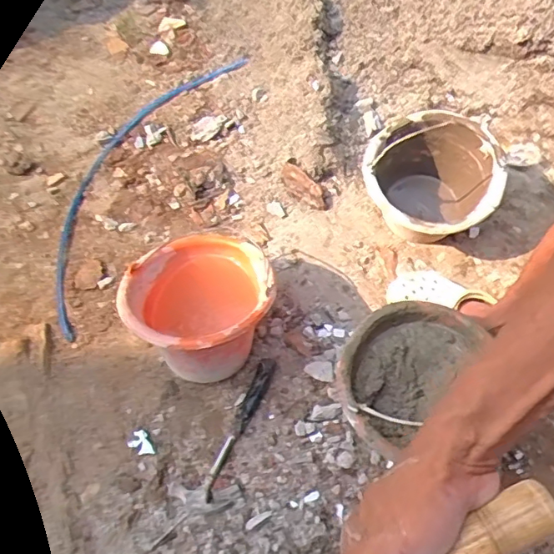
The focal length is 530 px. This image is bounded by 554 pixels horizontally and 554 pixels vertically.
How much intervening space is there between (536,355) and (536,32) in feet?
3.284

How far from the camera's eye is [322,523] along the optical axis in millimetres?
780

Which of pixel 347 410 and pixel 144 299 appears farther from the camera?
pixel 144 299

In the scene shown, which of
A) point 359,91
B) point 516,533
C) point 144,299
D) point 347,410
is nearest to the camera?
point 516,533

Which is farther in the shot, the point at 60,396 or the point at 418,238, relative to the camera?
the point at 418,238

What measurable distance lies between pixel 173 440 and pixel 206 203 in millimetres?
512

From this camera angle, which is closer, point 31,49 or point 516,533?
point 516,533

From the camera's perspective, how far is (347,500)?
802 mm

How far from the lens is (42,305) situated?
1004 mm

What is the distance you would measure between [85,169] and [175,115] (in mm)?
250

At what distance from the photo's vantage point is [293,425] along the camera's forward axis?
0.860 meters

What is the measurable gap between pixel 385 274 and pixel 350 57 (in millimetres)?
512

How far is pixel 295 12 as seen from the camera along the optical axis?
1.173 metres

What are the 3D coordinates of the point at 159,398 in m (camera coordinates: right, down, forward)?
(-0.195, 0.202, 0.873)

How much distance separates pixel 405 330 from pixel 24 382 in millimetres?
622

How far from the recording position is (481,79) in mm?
1118

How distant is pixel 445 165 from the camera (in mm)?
1072

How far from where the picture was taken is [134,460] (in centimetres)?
81.1

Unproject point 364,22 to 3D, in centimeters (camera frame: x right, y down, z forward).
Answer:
(19.3, -56.3, 116.2)

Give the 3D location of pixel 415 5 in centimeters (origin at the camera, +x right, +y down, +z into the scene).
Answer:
(29.8, -58.3, 112.9)

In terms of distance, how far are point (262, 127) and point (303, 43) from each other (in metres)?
0.202

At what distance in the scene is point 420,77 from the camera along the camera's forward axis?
115.5cm

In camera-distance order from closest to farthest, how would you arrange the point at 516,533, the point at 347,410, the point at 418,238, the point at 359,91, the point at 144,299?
the point at 516,533, the point at 347,410, the point at 144,299, the point at 418,238, the point at 359,91
